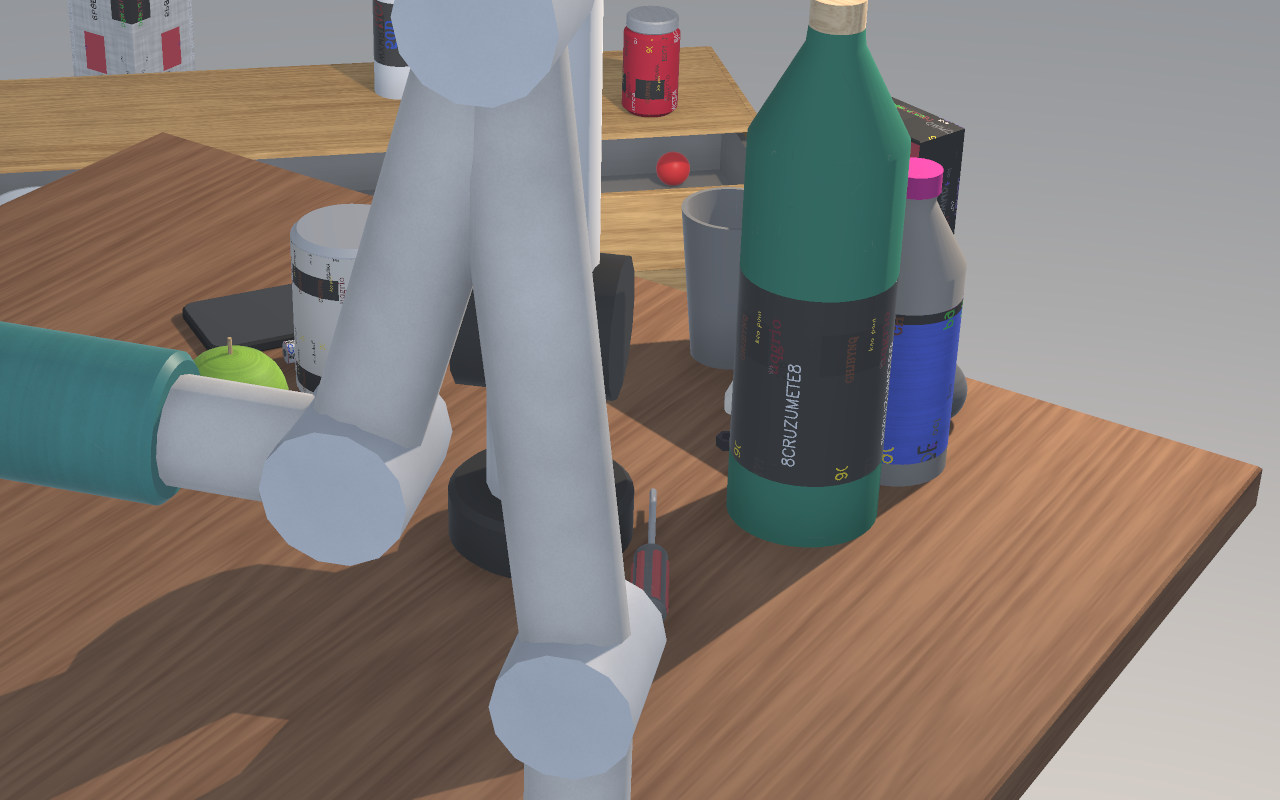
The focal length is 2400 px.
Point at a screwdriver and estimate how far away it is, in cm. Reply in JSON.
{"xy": [652, 565], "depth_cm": 129.9}
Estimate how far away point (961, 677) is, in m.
1.250
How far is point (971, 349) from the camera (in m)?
3.378
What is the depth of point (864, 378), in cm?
131.4
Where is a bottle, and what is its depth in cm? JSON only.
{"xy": [817, 291], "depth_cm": 127.9}
